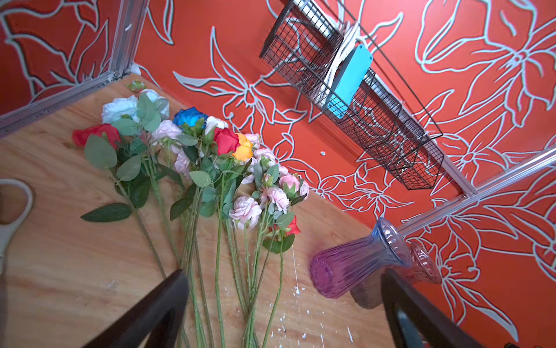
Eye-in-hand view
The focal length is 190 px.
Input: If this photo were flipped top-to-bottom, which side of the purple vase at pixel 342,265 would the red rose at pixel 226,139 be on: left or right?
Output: Left.
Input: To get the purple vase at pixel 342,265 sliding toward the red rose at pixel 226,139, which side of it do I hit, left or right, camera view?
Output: Right.
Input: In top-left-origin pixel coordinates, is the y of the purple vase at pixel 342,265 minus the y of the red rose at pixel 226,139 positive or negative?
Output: Positive.
